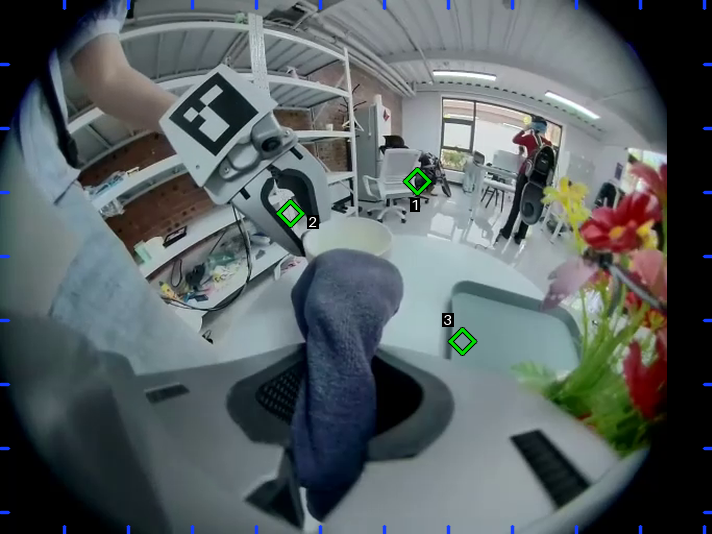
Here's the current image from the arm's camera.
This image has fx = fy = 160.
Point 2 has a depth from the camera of 114.0 cm.
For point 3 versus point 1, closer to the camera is point 3.
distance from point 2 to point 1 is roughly 201.5 cm
